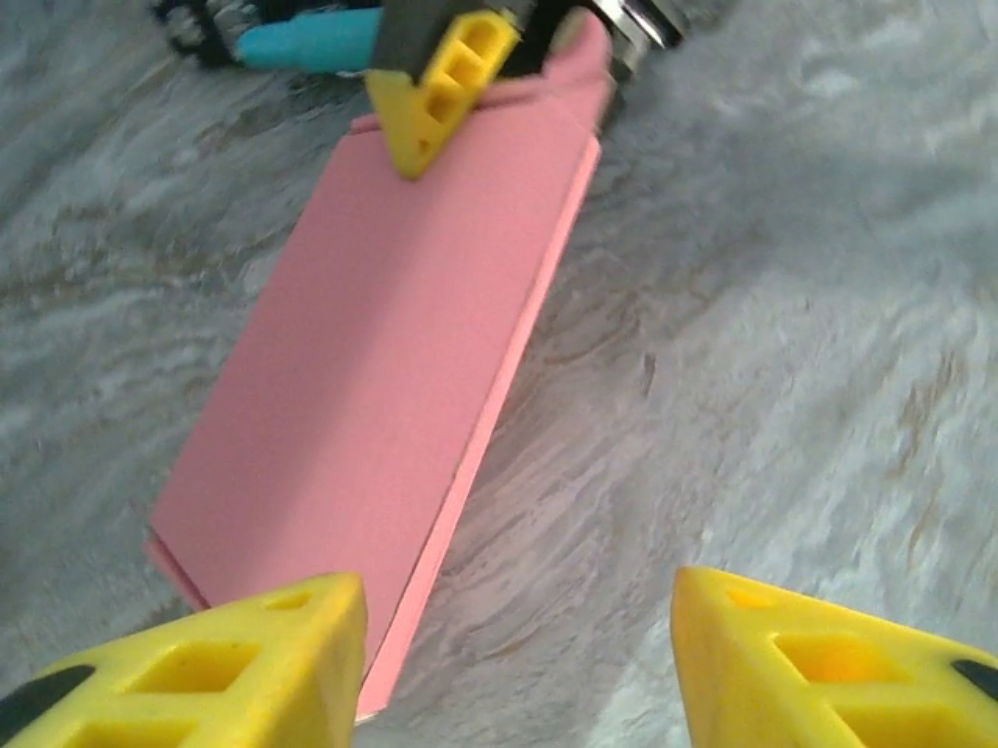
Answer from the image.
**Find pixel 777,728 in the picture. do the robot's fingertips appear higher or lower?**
Higher

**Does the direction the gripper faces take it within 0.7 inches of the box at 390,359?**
No

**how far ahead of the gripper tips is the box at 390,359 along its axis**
10.7 centimeters

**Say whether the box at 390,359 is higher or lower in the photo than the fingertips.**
Higher

